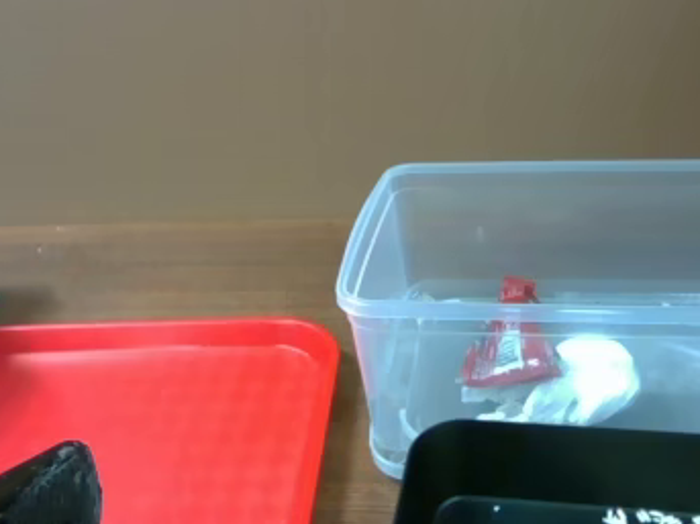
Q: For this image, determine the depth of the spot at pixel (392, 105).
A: 579 millimetres
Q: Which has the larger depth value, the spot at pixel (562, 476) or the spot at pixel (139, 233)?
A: The spot at pixel (139, 233)
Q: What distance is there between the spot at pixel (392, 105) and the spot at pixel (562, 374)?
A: 349 millimetres
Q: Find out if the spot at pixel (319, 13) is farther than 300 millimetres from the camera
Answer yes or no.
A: Yes
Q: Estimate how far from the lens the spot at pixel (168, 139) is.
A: 631 millimetres
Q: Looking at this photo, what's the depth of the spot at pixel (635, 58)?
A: 524 millimetres
